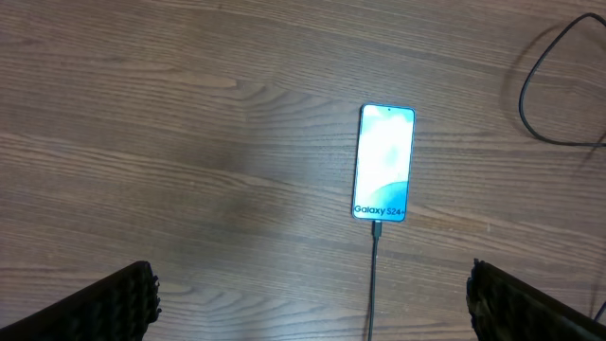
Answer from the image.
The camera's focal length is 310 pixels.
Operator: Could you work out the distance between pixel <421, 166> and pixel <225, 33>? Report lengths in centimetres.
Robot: 32.3
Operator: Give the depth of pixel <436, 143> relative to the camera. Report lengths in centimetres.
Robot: 43.5
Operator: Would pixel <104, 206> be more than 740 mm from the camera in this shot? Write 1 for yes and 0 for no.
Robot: 0
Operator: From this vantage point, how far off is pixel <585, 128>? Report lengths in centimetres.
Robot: 45.4
